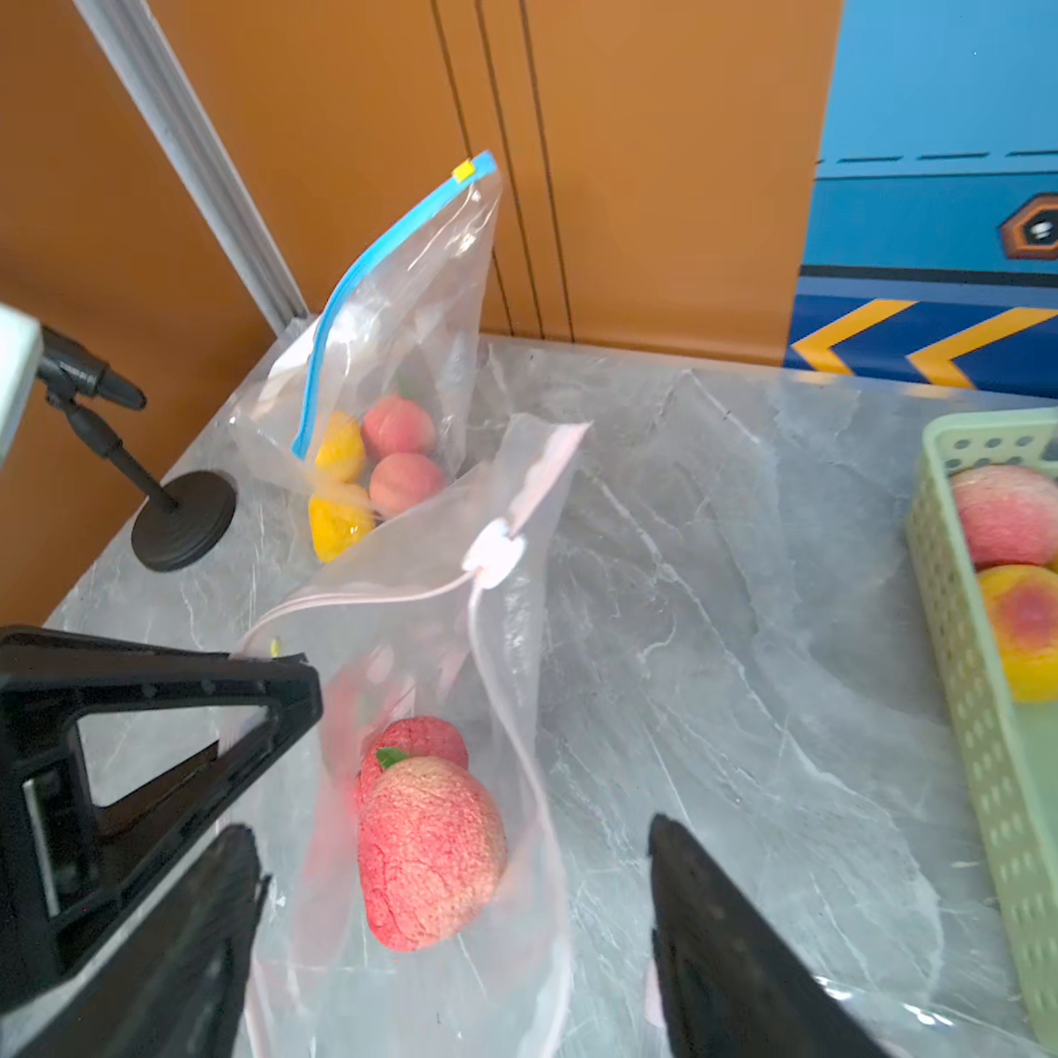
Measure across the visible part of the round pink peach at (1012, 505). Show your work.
True span ≈ 5.4 cm
Edge pixels: (1010, 465), (1015, 563)
Span in the image = √((1015 − 1010)² + (563 − 465)²) = 98 px
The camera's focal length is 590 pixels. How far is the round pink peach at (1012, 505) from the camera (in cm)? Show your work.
Distance from the camera = focal length × true span / span in the image = 590 × 5.4 / 98 = 32.5 cm
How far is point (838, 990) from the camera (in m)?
0.290
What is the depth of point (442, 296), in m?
0.431
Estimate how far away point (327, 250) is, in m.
0.717
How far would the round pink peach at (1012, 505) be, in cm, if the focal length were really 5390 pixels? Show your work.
Distance from the camera = focal length × true span / span in the image = 5390 × 5.4 / 98 = 297.0 cm
